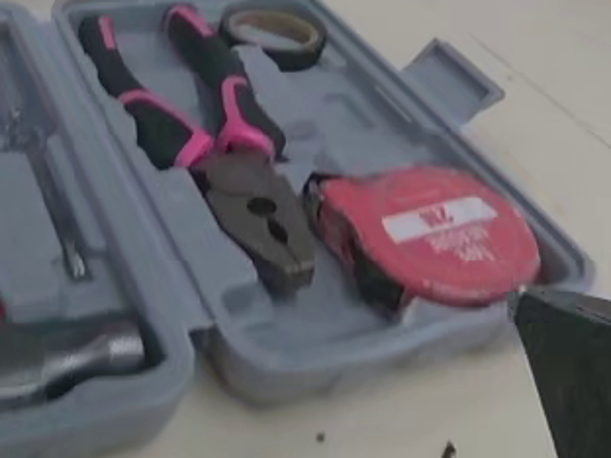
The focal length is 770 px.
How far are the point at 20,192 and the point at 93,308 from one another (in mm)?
47

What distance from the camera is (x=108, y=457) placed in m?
0.197

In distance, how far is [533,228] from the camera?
0.273 metres

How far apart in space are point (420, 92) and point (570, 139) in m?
0.089

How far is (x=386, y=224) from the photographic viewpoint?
24.8 cm

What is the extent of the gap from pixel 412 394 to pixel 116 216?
3.99 inches

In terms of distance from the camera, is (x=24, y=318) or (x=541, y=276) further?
(x=541, y=276)

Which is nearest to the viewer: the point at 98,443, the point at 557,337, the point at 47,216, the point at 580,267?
the point at 557,337

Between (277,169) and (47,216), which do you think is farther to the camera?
(277,169)

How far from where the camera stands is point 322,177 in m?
0.261

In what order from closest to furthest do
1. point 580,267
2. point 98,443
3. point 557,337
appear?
point 557,337
point 98,443
point 580,267

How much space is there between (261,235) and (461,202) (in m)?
0.076

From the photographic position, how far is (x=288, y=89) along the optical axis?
0.981ft

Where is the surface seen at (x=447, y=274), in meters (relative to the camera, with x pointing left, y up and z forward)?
(-0.041, -0.014, 0.238)

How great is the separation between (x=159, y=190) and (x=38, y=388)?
0.076 metres

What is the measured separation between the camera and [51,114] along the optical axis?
0.244 metres

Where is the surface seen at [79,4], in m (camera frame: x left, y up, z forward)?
(0.094, 0.093, 0.308)

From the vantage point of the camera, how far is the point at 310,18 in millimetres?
359

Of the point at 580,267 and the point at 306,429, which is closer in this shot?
the point at 306,429

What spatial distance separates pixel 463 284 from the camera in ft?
0.780

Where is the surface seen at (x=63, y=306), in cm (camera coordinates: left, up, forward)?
(6.3, -2.0, 19.3)

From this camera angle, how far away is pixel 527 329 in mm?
103

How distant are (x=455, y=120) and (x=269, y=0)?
110 mm
